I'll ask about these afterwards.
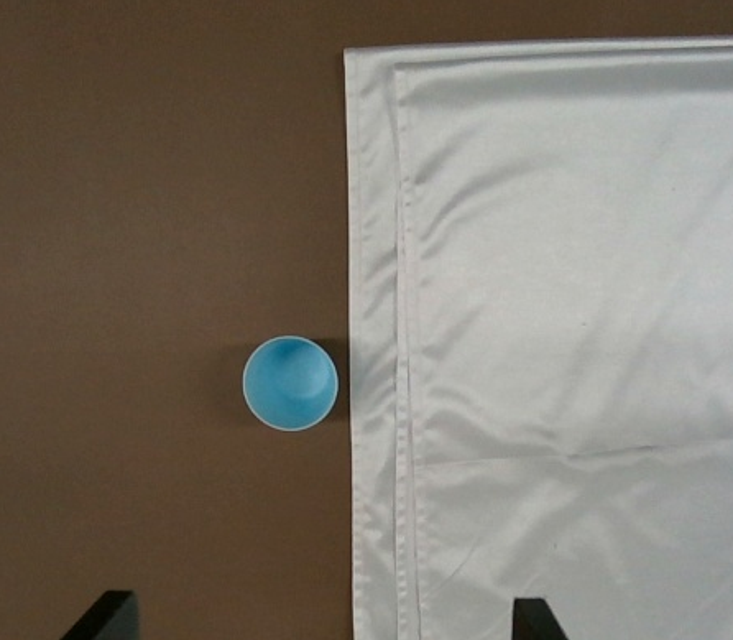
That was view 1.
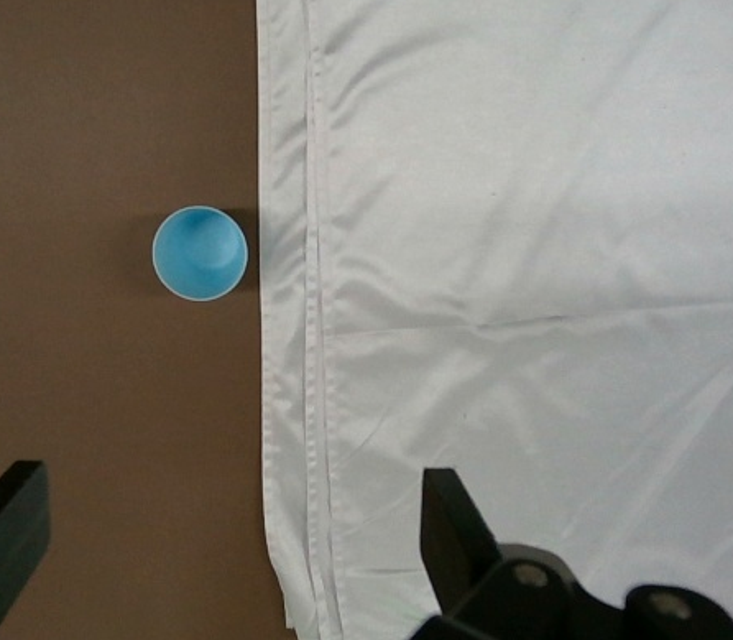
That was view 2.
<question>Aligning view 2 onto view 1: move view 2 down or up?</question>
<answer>down</answer>
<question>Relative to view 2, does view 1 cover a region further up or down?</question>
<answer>up</answer>
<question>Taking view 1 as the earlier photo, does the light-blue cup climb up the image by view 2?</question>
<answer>yes</answer>
